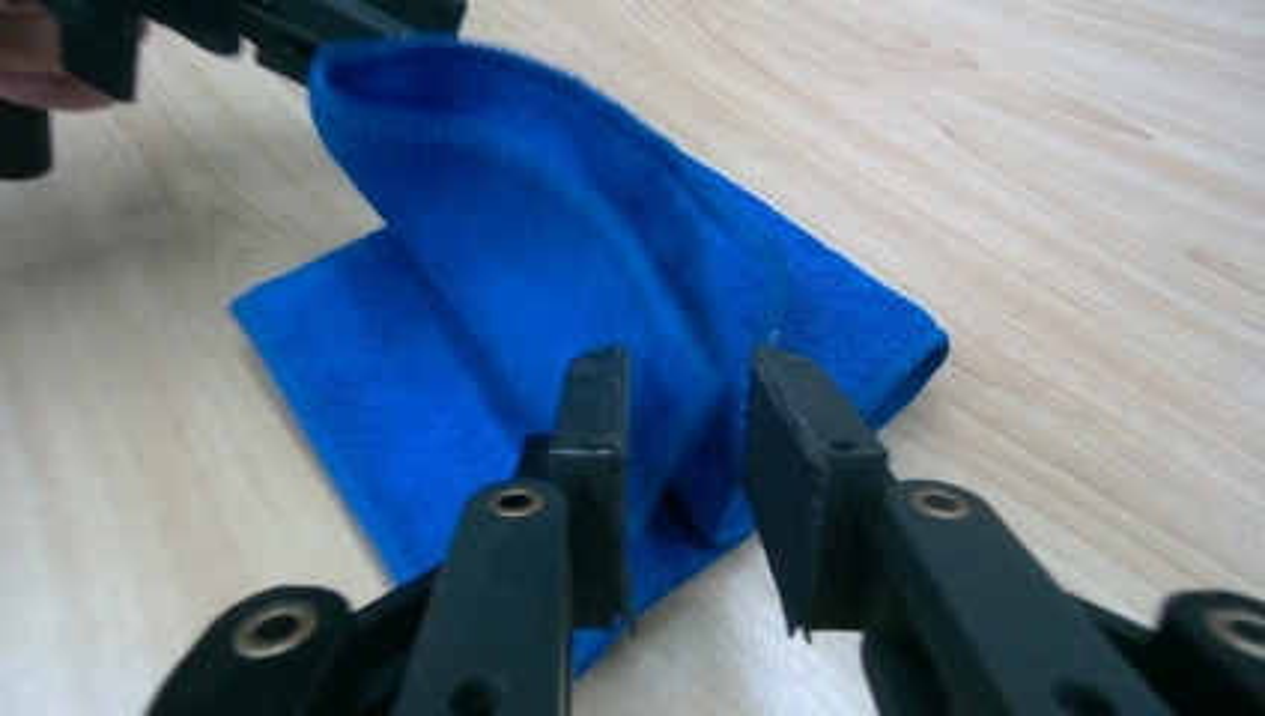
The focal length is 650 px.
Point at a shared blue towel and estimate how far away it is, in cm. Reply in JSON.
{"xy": [568, 243], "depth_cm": 14.6}
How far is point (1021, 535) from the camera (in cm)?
15.4
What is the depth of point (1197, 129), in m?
0.246
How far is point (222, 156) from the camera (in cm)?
26.0
